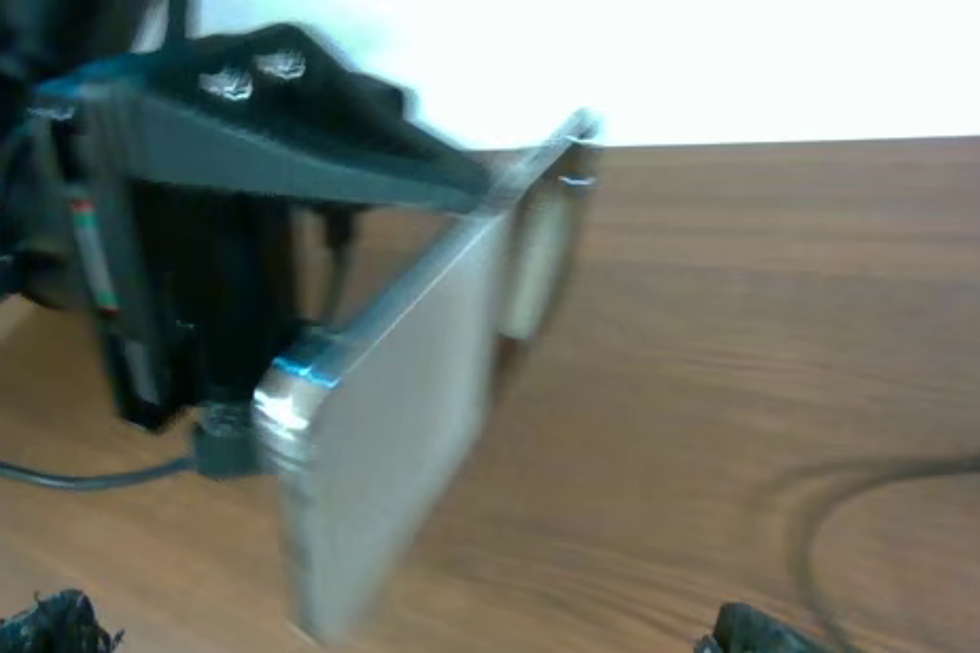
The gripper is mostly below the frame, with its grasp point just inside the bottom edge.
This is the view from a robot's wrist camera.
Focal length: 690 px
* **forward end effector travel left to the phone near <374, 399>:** 38 millimeters
